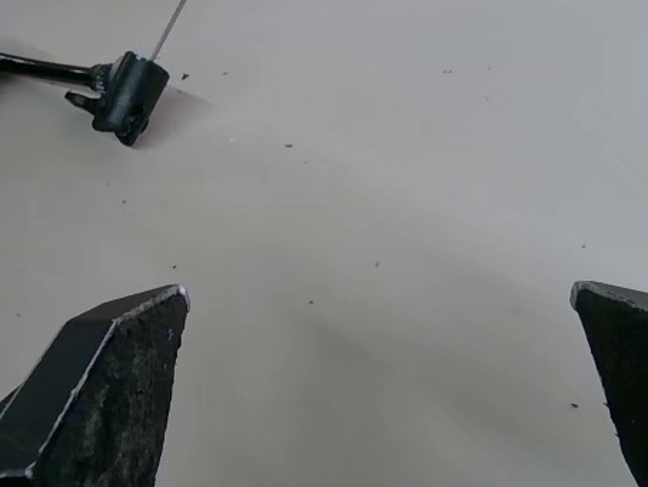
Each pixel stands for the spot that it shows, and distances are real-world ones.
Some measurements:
For the log: distance between the point at (x=59, y=451) and the point at (x=175, y=307)?
The actual distance between the point at (x=59, y=451) and the point at (x=175, y=307) is close to 39mm.
Compare the point at (x=268, y=322) with the point at (x=59, y=451): which one is closer to the camera?
In the depth comparison of the point at (x=268, y=322) and the point at (x=59, y=451), the closer one is the point at (x=59, y=451).
I'm trying to tell which is farther from the camera, the point at (x=283, y=285) or the point at (x=175, y=307).
Measured from the camera, the farther of the point at (x=283, y=285) and the point at (x=175, y=307) is the point at (x=283, y=285).
Straight-line distance, the point at (x=471, y=477) to the point at (x=618, y=364)?
The point at (x=618, y=364) lies at a distance from the point at (x=471, y=477) of about 41mm.
